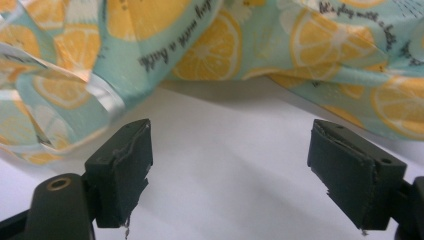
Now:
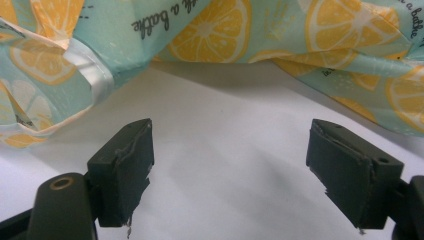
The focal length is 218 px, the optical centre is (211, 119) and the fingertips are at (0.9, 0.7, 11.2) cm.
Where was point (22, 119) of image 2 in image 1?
[42, 139]
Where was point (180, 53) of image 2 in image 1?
[181, 73]
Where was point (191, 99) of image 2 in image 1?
[193, 114]
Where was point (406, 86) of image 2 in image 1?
[388, 94]
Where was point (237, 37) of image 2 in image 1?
[230, 57]
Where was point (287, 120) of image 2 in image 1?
[282, 129]
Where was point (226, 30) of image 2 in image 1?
[220, 52]
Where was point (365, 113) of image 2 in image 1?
[353, 120]
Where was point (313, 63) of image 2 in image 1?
[302, 76]
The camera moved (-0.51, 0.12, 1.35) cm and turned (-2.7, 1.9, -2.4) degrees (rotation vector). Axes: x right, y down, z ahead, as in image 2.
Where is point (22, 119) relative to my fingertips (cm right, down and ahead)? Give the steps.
In image 1: (42, 139)
Lens distortion: small
With the camera's turn undone = (42, 139) rotated by (2.7, -1.9, 2.4) degrees = (30, 122)
Shift in x = 30 − 22 = 8 px, too small to triangulate
Depth by eye ≈ 12.0 cm
Right of the camera = (x − centre x) × depth ÷ focal length = (22 − 211) × 12.0 ÷ 218 = -10.4 cm
Down from the camera = (y − centre y) × depth ÷ focal length = (119 − 119) × 12.0 ÷ 218 = 0.0 cm
Offset = (right, down, depth) − fingertips = (-10.4, 0.0, 12.0) − (0.9, 0.7, 11.2) = (-11.3, -0.7, 0.8) cm
If I closed now, would that point be between the fingertips? no
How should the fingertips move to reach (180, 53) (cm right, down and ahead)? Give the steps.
In image 1: (181, 73)
Lens distortion: small
With the camera's turn undone = (181, 73) rotated by (2.7, -1.9, 2.4) degrees = (175, 60)
Shift in y = 60 − 53 = 7 px, too small to triangulate
Depth by eye ≈ 13.5 cm
Right of the camera = (x − centre x) × depth ÷ focal length = (180 − 211) × 13.5 ÷ 218 = -1.9 cm
Down from the camera = (y − centre y) × depth ÷ focal length = (53 − 119) × 13.5 ÷ 218 = -4.1 cm
Offset = (right, down, depth) − fingertips = (-1.9, -4.1, 13.5) − (0.9, 0.7, 11.2) = (-2.8, -4.8, 2.3) cm
If I closed now, would that point be between the fingertips? no
